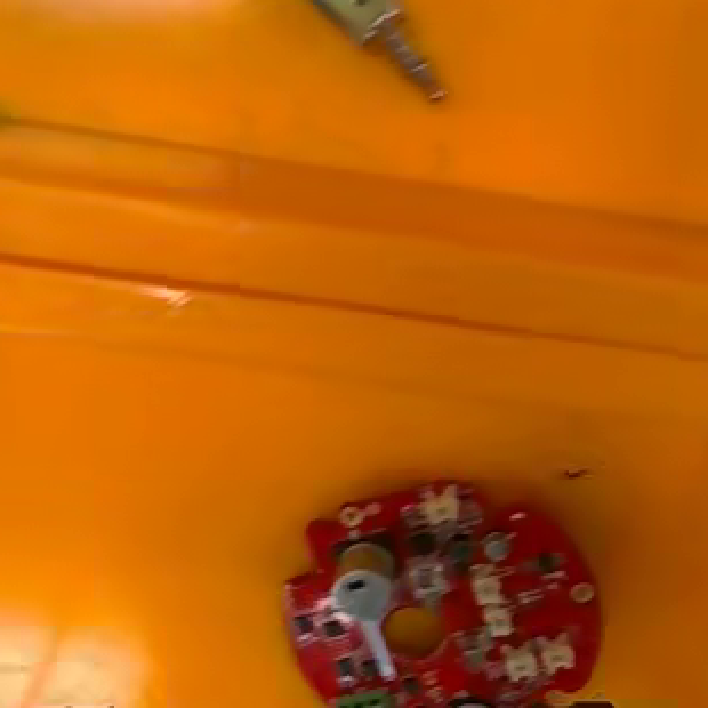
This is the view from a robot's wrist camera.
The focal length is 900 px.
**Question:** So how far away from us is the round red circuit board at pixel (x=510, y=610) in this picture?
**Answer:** 10.2 inches.

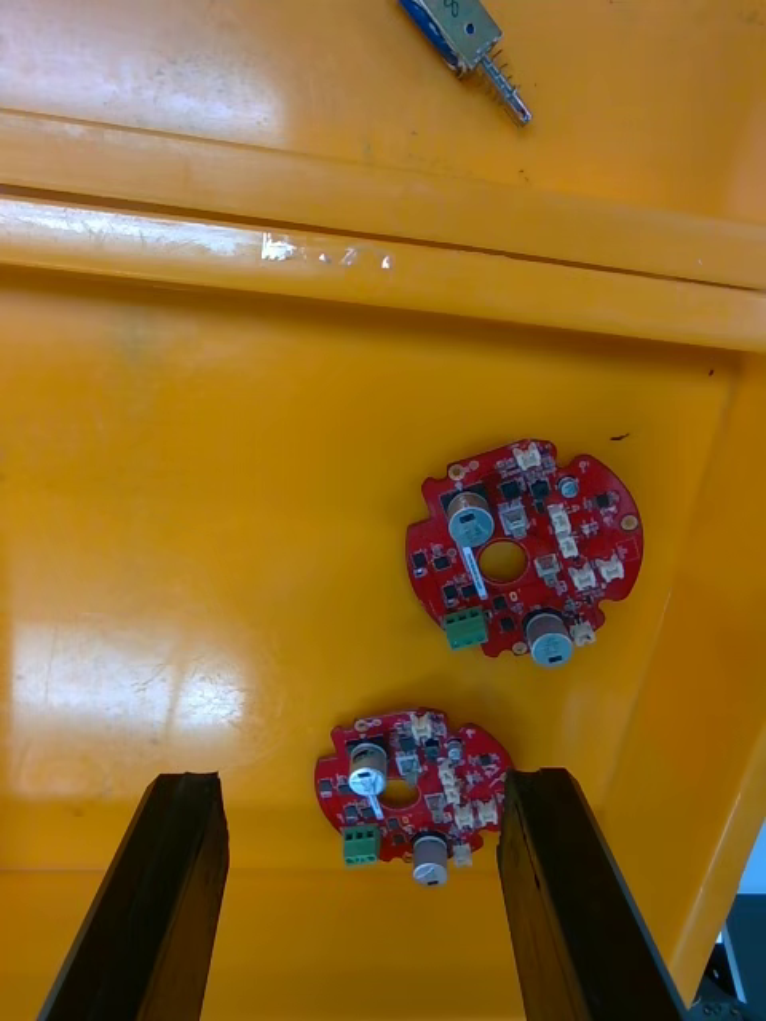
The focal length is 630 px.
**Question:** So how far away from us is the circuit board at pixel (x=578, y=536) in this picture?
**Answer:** 9.5 inches.

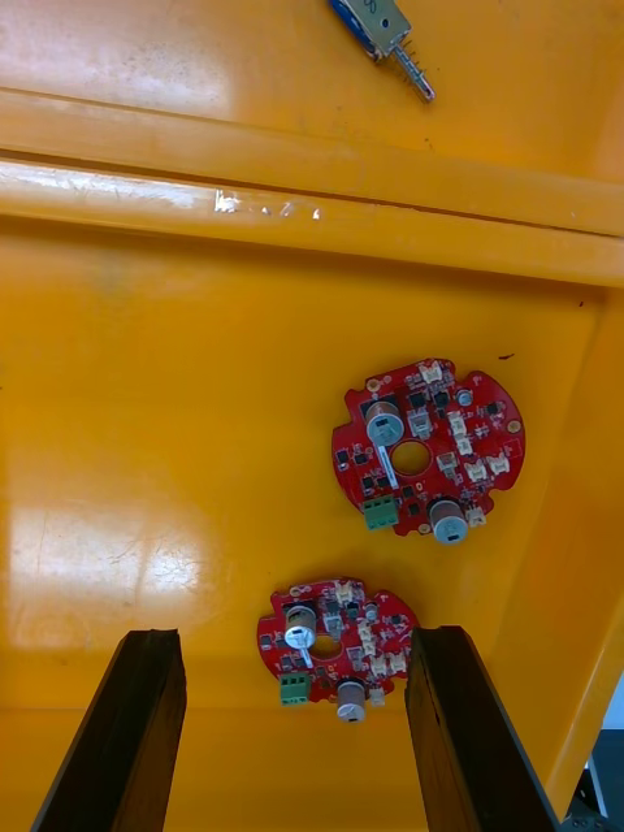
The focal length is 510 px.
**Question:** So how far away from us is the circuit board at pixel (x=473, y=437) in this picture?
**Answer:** 9.4 inches.

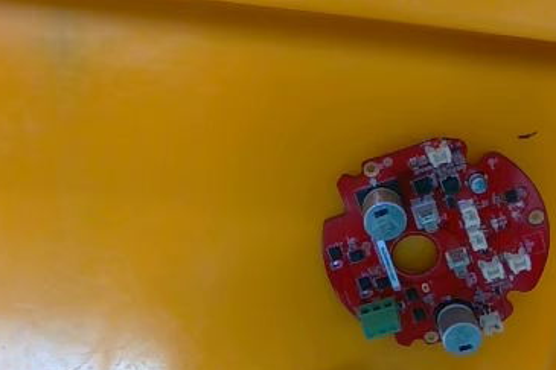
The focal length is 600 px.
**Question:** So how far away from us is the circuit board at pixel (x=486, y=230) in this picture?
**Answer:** 9.4 inches.

